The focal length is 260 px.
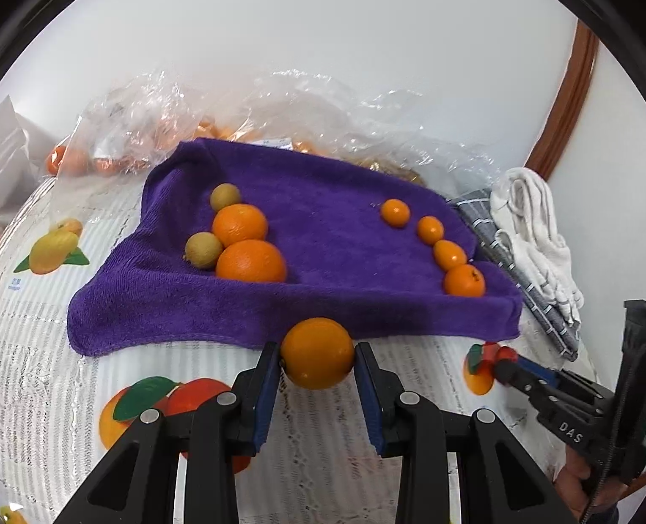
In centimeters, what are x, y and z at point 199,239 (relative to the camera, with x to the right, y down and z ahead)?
(-8.0, -1.6, 15.5)

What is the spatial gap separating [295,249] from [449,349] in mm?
150

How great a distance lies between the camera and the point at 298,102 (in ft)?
0.98

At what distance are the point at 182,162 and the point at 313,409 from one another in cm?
21.4

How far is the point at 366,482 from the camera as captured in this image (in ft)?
0.33

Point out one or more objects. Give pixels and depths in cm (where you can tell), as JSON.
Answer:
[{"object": "purple towel", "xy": [321, 244], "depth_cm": 22.2}, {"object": "loose orange", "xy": [317, 353], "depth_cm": 10.4}, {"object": "table", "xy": [34, 328]}]

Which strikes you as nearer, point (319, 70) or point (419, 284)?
point (419, 284)

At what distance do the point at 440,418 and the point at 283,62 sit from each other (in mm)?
412

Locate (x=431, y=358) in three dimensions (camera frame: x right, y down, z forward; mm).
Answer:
(83, 71, 175)

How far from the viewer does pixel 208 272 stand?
6.27 inches

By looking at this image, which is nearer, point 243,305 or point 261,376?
point 261,376

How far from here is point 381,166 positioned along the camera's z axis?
0.34m

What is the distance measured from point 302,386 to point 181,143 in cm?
20.3

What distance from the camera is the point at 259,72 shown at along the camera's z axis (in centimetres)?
28.3

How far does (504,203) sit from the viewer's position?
0.39m

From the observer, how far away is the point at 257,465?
0.09 m

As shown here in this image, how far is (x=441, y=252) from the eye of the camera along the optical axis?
0.26 metres

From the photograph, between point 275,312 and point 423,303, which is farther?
point 423,303
